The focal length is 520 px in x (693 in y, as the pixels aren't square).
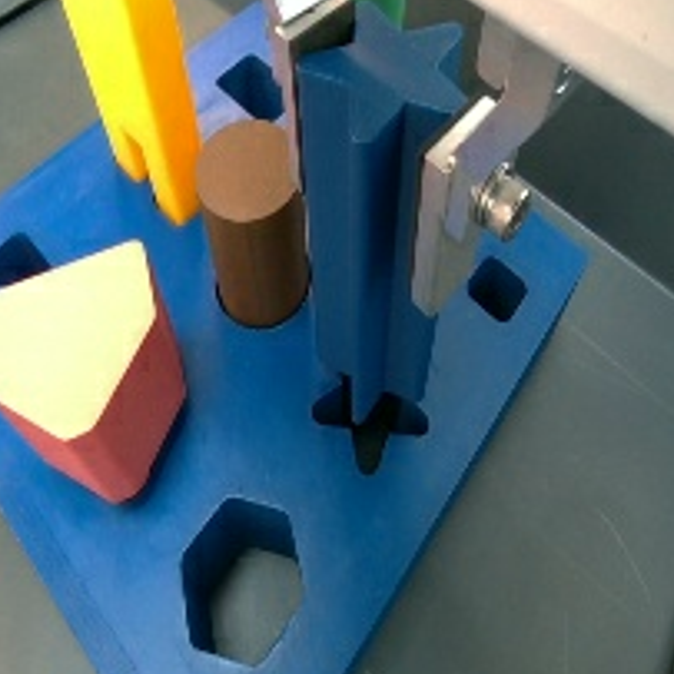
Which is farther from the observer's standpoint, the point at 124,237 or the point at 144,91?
the point at 124,237

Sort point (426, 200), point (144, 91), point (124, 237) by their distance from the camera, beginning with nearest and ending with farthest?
point (426, 200) → point (144, 91) → point (124, 237)

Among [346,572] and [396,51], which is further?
[346,572]

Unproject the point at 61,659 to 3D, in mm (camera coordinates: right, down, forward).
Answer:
(-113, 100, 217)

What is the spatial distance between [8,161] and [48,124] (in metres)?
0.031

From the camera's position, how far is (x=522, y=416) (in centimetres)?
26.0

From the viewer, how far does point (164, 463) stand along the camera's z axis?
19.9 cm

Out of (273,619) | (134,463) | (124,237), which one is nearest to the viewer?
(134,463)

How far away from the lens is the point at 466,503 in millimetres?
243

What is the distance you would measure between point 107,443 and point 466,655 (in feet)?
0.512

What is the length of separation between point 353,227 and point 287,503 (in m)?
0.092

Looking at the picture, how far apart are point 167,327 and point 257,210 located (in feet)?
0.142

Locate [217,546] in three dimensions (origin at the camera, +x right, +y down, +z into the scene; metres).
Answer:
(-0.047, 0.062, 0.208)

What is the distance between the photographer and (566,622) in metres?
0.221

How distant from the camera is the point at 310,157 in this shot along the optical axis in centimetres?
13.7

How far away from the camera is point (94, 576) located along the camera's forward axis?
182mm

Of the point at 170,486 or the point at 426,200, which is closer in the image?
the point at 426,200

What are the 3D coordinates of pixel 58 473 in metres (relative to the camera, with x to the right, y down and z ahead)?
(-0.104, 0.038, 0.197)

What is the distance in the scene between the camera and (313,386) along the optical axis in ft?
0.694

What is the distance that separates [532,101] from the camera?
0.090m

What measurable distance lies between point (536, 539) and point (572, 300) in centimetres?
10.9

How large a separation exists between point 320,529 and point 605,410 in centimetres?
16.3

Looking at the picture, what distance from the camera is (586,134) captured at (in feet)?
0.940
